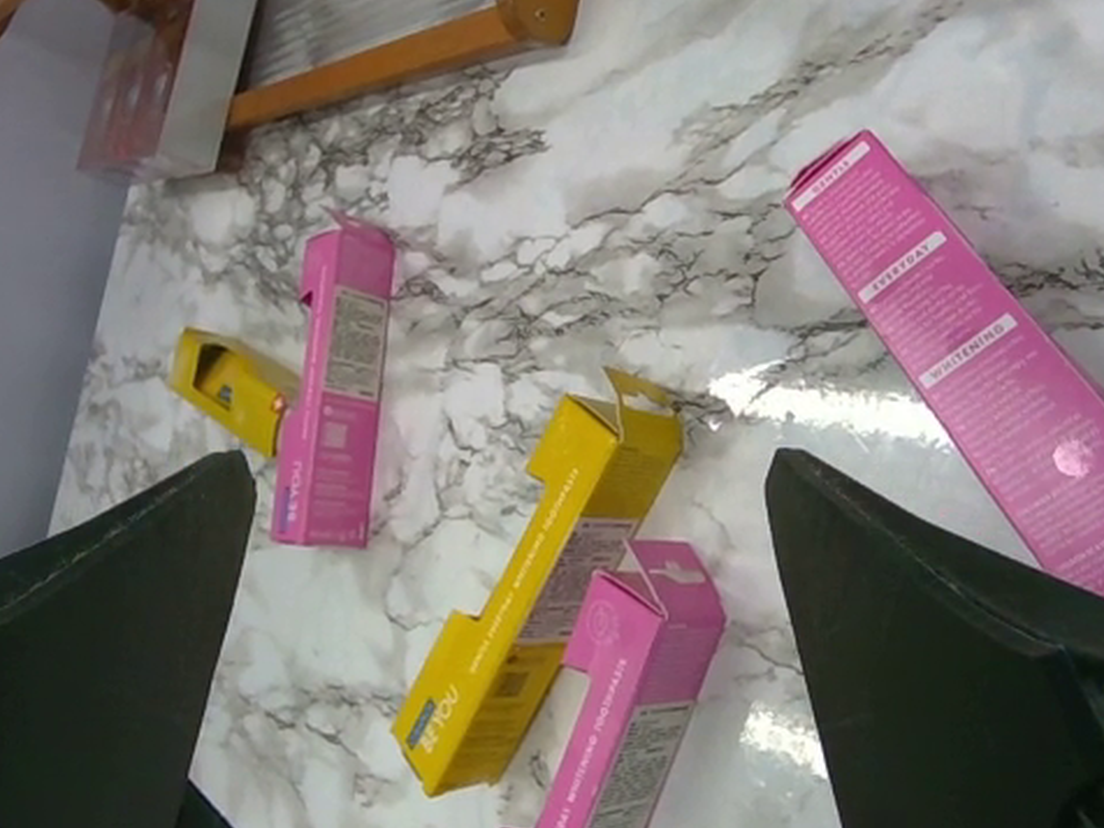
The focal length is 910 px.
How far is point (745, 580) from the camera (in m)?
0.301
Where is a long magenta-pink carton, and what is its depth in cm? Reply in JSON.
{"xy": [328, 439], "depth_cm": 44.5}
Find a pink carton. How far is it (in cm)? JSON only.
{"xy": [1088, 490], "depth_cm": 20.3}
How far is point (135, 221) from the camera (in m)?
0.784
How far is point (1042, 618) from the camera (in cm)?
7.8
